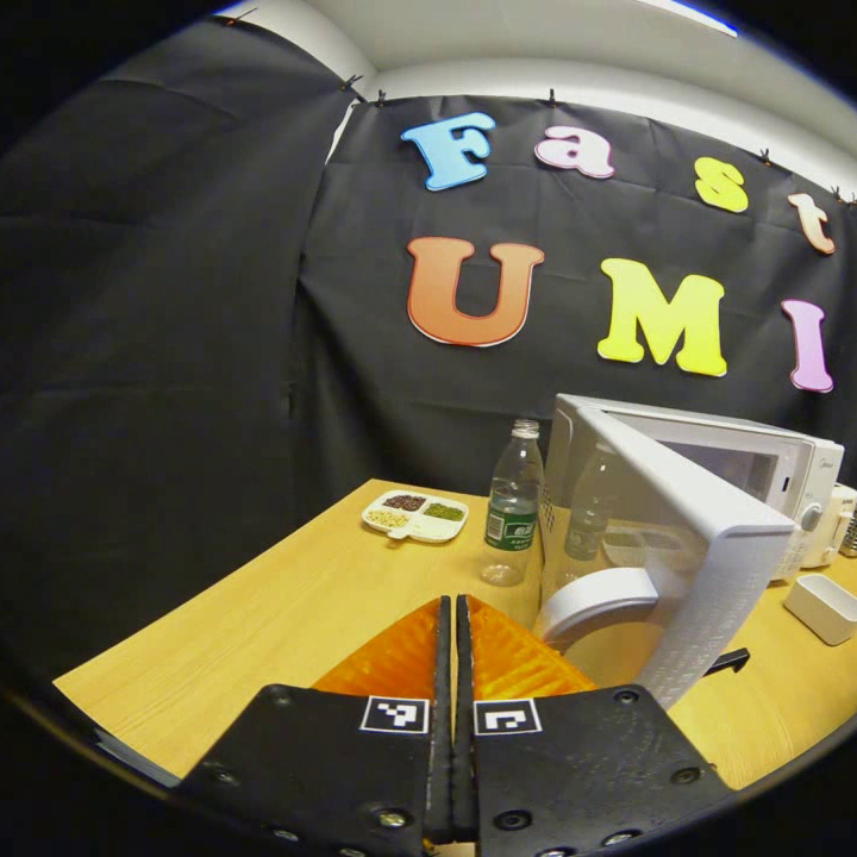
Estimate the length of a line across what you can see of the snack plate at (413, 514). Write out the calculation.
True size: about 14.9 cm
Edge pixels: (366, 508), (462, 527)
Size in pixels = sqrt((462 - 366)^2 + (527 - 508)^2) = 98 px
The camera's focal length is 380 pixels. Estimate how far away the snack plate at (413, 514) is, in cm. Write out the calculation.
Distance = focal length * true size / size in pixels = 380 * 14.9 / 98 = 57.8 cm
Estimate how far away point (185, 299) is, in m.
0.492
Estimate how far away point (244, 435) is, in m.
0.675
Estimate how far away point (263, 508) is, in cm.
73.8
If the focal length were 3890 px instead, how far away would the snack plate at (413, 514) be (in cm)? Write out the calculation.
Distance = focal length * true size / size in pixels = 3890 * 14.9 / 98 = 591.4 cm
